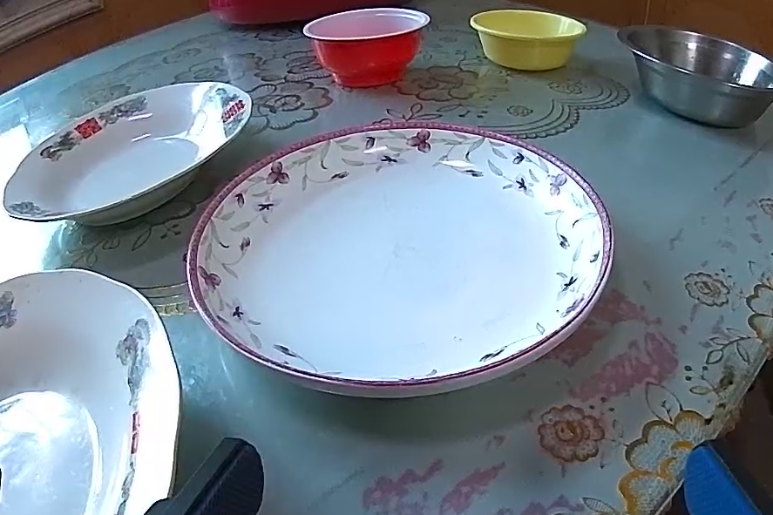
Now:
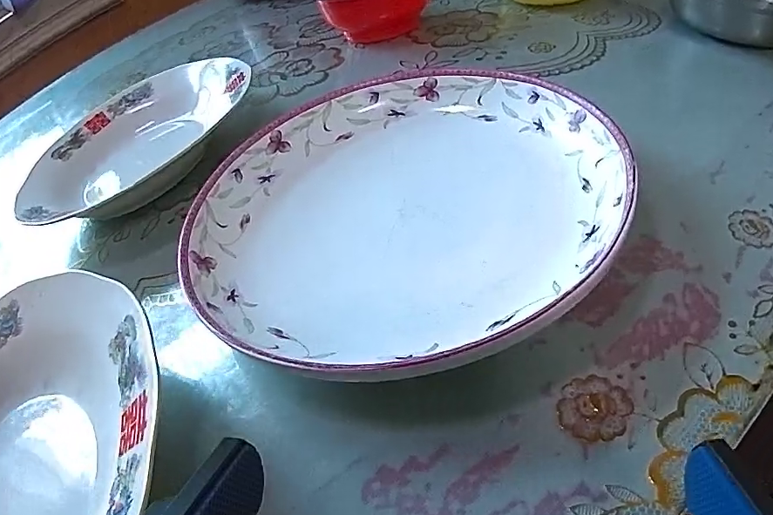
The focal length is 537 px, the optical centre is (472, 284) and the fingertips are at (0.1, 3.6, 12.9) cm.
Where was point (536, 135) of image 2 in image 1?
[518, 193]
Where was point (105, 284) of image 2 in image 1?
[113, 286]
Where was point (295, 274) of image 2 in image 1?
[296, 298]
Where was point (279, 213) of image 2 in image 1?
[278, 240]
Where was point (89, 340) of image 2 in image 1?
[91, 339]
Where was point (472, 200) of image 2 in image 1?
[461, 247]
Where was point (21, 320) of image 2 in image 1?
[15, 312]
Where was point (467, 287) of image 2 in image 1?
[457, 324]
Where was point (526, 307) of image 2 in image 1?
[513, 343]
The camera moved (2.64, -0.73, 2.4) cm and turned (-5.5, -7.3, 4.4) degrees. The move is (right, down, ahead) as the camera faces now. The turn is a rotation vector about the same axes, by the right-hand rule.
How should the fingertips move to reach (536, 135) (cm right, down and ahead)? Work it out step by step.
Match in image 1: (518, 193)
Lens distortion: small
With the camera's turn undone = (518, 193) rotated by (5.5, 7.3, -4.4) degrees = (580, 131)
Shift in x = 580 - 536 = 44 px
Pixels from centre = 580 - 472 = 108 px
Depth = (focal length · move right - pixels from centre · move ahead) / shift = (537 · 2.64 - 108 · 2.4) / 44 = (1417.68 - 259.2) / 44 = 1158.48 / 44 = 26.3 cm
Right of the camera ≈ 3.3 cm
Down from the camera ≈ -7.6 cm
Offset = (right, down, depth) - fingertips = (3.3, -7.6, 26.3) - (0.1, 3.6, 12.9) = (3.2, -11.2, 13.4) cm
Between the fingers? no
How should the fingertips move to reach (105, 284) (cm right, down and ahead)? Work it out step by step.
Match in image 1: (113, 286)
Lens distortion: too large to triangulate
Estimated depth ≈ 19.2 cm
Right of the camera ≈ -15.8 cm
Down from the camera ≈ 0.0 cm
Offset = (right, down, depth) - fingertips = (-15.8, 0.0, 19.2) - (0.1, 3.6, 12.9) = (-15.9, -3.6, 6.3) cm
Between the fingers? no
